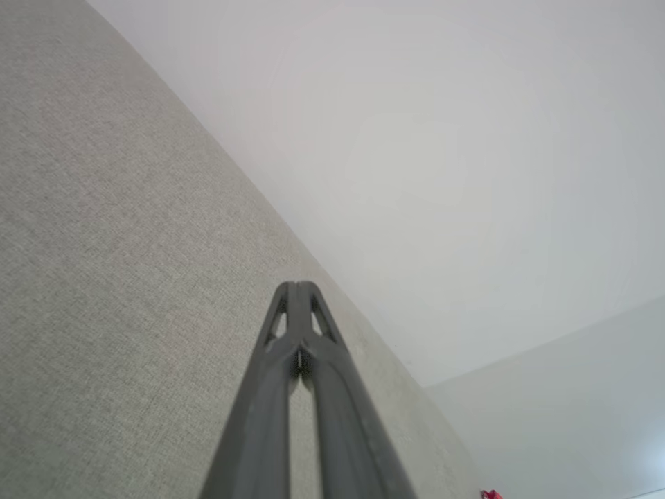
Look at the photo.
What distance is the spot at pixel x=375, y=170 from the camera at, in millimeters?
590 mm
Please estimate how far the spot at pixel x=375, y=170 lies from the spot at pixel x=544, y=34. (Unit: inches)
11.5 in
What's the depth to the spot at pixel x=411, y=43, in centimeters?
48.2 cm
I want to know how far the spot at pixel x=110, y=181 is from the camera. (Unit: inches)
8.5 in
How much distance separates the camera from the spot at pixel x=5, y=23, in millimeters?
211 mm
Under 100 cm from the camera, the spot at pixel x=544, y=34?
Yes
